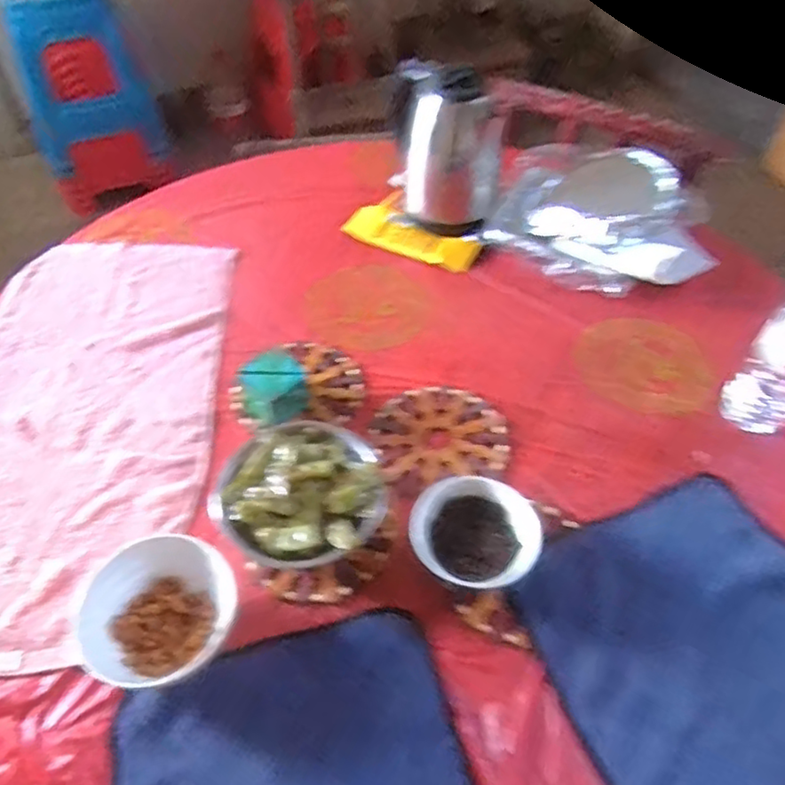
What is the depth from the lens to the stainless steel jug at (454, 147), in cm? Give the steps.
Edge pixels: (446, 64), (446, 234)
True size across the view ≈ 25.4 cm
Size in pixels = 234 - 64 = 170 px
Focal length ≈ 650 px
Depth = focal length · true size / size in pixels = 650 · 25.4 / 170 = 97.1 cm
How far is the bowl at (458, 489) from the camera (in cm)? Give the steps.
Edge pixels: (407, 533), (543, 533)
True size across the view ≈ 13.8 cm
Size in pixels = 543 - 407 = 136 px
Depth = focal length · true size / size in pixels = 650 · 13.8 / 136 = 66.0 cm
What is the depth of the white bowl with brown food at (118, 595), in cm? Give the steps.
Edge pixels: (76, 612), (237, 612)
True size across the view ≈ 15.3 cm
Size in pixels = 237 - 76 = 161 px
Depth = focal length · true size / size in pixels = 650 · 15.3 / 161 = 61.8 cm
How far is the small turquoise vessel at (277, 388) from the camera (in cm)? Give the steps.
Edge pixels: (273, 348), (273, 425)
True size across the view ≈ 9.3 cm
Size in pixels = 425 - 348 = 77 px
Depth = focal length · true size / size in pixels = 650 · 9.3 / 77 = 78.5 cm
